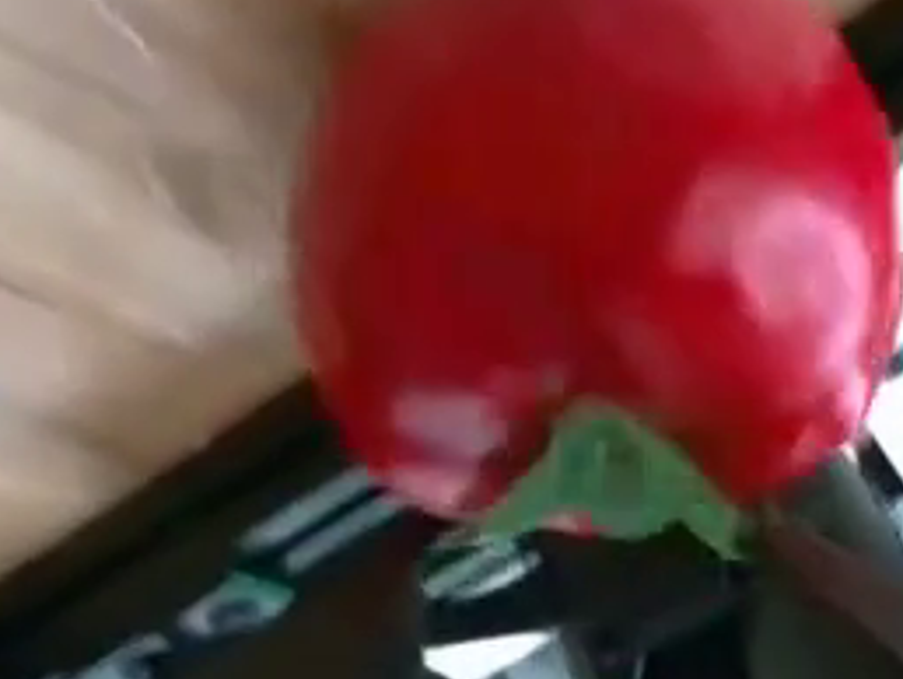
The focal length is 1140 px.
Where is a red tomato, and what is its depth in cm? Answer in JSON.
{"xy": [600, 232], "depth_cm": 9.4}
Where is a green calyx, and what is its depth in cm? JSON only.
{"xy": [614, 481], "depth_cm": 9.4}
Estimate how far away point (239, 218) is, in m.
0.156
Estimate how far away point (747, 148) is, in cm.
9.6
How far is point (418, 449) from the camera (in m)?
0.107
